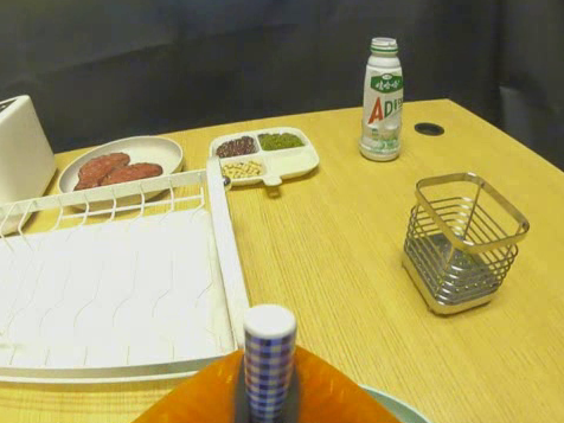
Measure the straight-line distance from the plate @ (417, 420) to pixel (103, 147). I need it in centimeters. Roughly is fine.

63 centimeters or so.

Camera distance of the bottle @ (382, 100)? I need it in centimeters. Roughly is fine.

It's about 49 centimeters away.

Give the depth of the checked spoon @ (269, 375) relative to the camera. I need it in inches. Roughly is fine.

It's about 4 inches away.

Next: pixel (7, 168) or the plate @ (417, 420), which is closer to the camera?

The plate @ (417, 420) is closer to the camera.

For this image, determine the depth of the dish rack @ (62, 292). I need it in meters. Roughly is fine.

Maybe 0.34 meters.

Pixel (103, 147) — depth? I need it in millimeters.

Roughly 608 millimeters.

